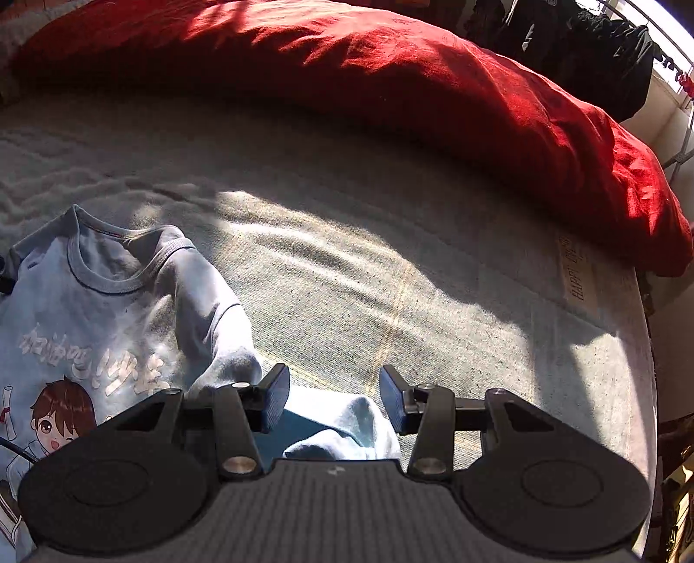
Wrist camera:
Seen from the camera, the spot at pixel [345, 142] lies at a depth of 38.3 centimeters.
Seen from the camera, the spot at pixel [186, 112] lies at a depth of 38.6 centimeters.
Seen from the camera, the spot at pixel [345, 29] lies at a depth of 36.3 centimeters.
